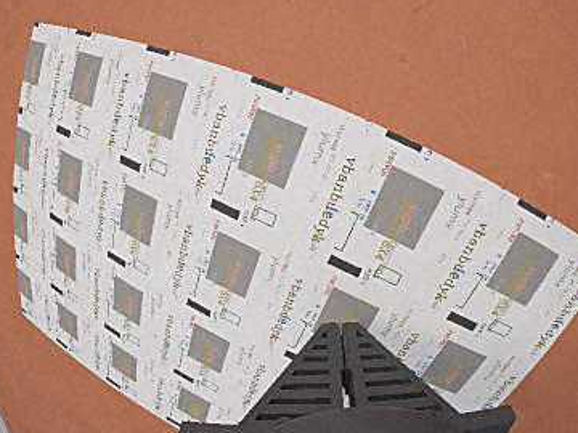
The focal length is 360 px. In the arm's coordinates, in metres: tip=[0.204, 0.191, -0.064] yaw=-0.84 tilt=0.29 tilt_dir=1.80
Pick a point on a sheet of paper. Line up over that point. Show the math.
Sheet of paper: pixel (264, 234)
Spot straight below the gripper: (344, 323)
Error right in the picture: about -0.032 m
Error up in the picture: about 0.035 m
Picture right, in the arm's axes = (cos(yaw), sin(yaw)) = (cos(-0.84), sin(-0.84)) = (0.667, -0.745)
Picture up, in the arm's axes = (-sin(yaw), cos(yaw)) = (0.745, 0.667)
Move = error right * picture right + error up * picture up = -0.032 * (0.667, -0.745) + 0.035 * (0.745, 0.667) = (0.005, 0.047) m
New position = tip + move = (0.204, 0.191) + (0.005, 0.047) = (0.209, 0.238) m
Length of the move = sqrt(0.005^2 + 0.047^2) = 0.047 m
Lined up before the move (within 0.02 m)? 0.047 >= 0.02, so no
